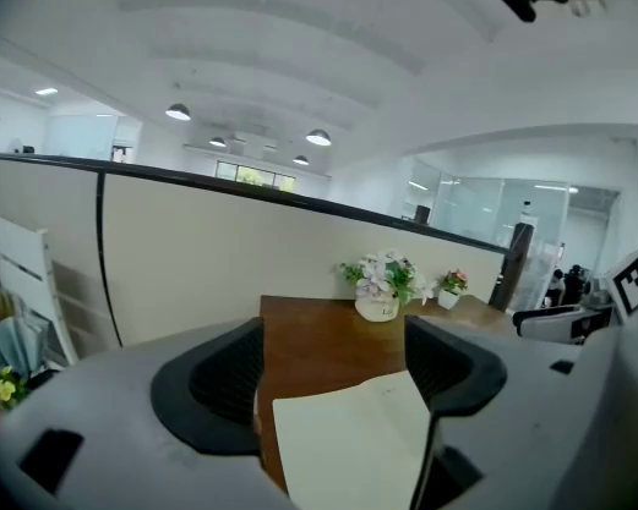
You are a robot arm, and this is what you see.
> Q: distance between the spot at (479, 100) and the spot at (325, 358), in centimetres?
Straight line: 280.3cm.
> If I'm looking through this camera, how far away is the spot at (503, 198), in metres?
Depth: 2.424m.
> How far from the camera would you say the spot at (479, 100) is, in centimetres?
About 120.6cm from the camera.
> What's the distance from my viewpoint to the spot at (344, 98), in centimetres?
Looks like 304.9cm.
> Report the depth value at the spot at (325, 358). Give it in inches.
13.4in or so.
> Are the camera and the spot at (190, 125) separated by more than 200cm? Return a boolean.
true
